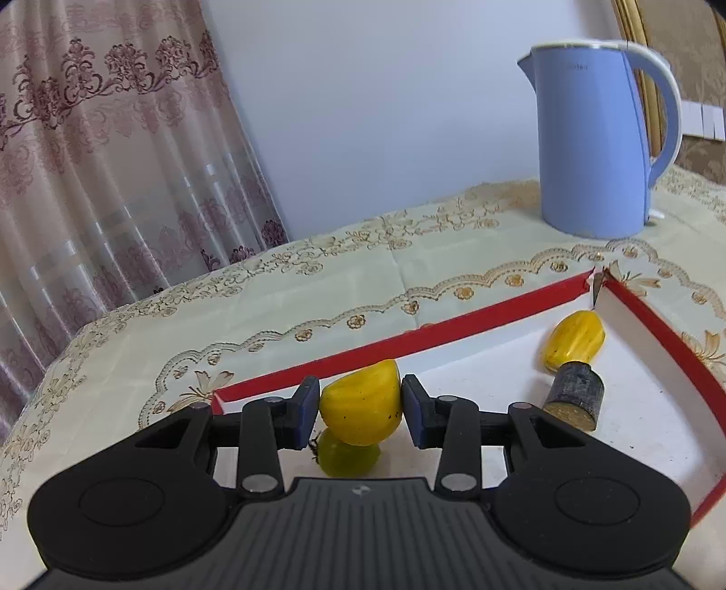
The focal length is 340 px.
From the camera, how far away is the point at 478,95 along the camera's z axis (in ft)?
2.87

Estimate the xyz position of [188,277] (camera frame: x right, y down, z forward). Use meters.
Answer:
(-0.524, -0.073, 0.943)

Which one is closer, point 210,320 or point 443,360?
point 443,360

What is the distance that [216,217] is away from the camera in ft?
3.53

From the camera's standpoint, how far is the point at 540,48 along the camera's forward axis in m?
0.26

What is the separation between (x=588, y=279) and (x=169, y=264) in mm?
991

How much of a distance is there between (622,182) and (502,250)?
0.17 meters

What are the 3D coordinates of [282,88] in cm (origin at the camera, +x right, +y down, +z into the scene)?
(-26.3, -72.5, 97.1)

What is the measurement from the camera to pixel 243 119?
3.495ft

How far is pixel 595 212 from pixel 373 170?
0.88 meters

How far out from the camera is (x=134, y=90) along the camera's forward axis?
2.296 feet

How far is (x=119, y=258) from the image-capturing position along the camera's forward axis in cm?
78.2

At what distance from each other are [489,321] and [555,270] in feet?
0.42

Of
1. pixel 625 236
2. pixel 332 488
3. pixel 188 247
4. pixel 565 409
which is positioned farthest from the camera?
pixel 188 247

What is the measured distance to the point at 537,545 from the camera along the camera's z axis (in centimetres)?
4.0

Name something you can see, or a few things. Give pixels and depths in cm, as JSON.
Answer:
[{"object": "red tray", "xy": [408, 341], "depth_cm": 23.3}, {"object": "dark cylinder", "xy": [574, 396], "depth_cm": 14.8}, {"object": "small green lime", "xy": [346, 459], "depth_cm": 17.1}]

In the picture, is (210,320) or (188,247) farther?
(188,247)

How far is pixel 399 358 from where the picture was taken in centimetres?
23.7
